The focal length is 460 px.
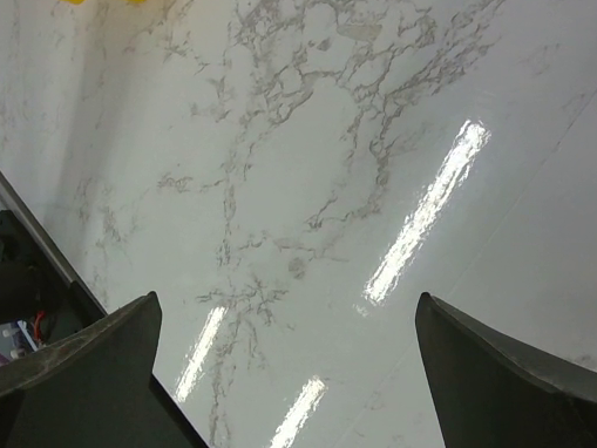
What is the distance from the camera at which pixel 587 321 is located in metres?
0.19

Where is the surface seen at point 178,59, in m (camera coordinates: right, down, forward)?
(-0.084, -0.116, 0.325)

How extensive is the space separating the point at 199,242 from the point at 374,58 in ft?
0.56

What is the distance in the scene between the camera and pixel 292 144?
0.27 m

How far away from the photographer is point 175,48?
0.33 m

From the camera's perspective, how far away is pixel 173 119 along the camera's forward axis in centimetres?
33.3

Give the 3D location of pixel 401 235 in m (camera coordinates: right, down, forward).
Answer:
(0.052, 0.006, 0.234)

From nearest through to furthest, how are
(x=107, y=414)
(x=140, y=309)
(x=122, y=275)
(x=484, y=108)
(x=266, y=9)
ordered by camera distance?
(x=107, y=414) → (x=140, y=309) → (x=484, y=108) → (x=266, y=9) → (x=122, y=275)

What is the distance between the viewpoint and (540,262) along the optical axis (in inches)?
7.76

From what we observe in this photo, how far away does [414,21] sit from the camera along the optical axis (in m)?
0.22

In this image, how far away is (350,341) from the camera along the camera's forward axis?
0.841 ft

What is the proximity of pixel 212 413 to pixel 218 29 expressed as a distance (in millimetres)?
267

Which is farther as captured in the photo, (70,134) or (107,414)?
(70,134)

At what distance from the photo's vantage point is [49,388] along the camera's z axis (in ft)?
0.27

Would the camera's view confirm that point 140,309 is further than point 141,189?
No

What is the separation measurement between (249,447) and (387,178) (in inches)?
8.22

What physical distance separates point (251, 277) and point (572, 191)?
0.611 ft

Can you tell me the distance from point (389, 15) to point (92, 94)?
0.28 m

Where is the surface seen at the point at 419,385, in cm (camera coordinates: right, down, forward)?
(6.2, 8.3, 23.3)

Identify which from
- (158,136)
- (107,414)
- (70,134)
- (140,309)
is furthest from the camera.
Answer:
(70,134)

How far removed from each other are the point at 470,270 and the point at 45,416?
0.19 meters

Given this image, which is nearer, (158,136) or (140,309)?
(140,309)

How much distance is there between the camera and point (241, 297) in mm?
305
